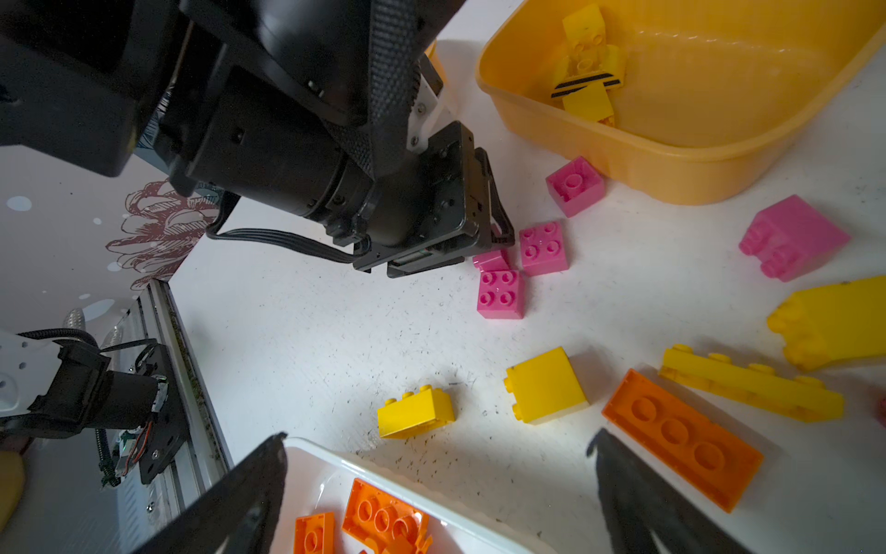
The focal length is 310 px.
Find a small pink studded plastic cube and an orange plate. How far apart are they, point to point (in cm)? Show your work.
Small pink studded plastic cube: at (542, 249), depth ≈ 23.7 cm
Orange plate: at (693, 445), depth ≈ 16.1 cm
Gap in the image plane ≈ 11.4 cm
Depth gap = 23.7 − 16.1 = 7.6 cm
Straight-line distance = √(gap in the image plane² + depth gap²) = √(11.4² + 7.6²) = 13.7 cm
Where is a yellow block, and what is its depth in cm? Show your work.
Pixel: (542, 385)
Edges: (516, 400), (575, 376)
Apparent span = √((575 − 516)² + (400 − 376)²) = 64 px
True span ≈ 3.8 cm
Distance from the camera = focal length × true span ÷ apparent span = 310 × 3.8 ÷ 64 = 18.4 cm
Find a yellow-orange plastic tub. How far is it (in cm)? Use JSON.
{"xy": [736, 68], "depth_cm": 23.9}
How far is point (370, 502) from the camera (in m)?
0.227
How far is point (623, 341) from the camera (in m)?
0.206
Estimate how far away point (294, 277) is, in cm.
40.7
